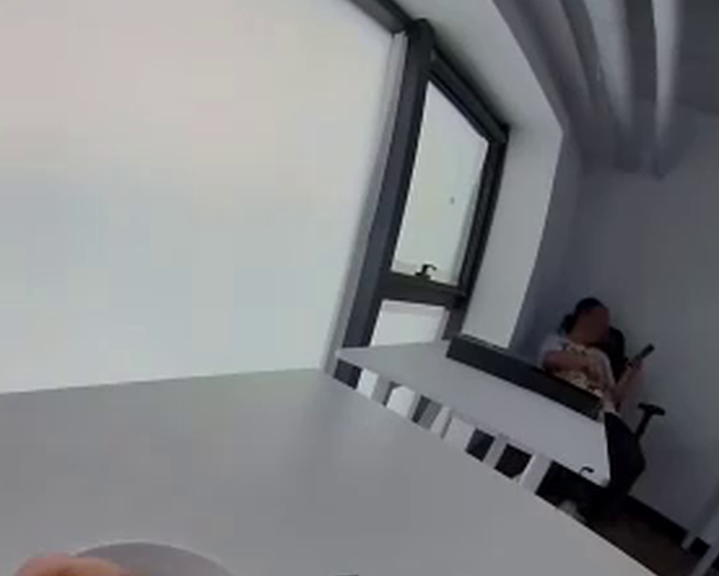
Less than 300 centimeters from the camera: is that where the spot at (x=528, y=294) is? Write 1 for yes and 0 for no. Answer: 1
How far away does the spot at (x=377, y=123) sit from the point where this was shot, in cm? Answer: Close to 138.4 centimeters.
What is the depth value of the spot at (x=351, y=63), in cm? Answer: Somewhere near 122.7 centimeters.
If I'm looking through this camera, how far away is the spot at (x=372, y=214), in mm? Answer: It's about 1420 millimeters away.
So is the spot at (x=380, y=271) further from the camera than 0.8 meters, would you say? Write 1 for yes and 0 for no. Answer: 1
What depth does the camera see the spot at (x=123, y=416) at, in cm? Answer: 35.2 centimeters.
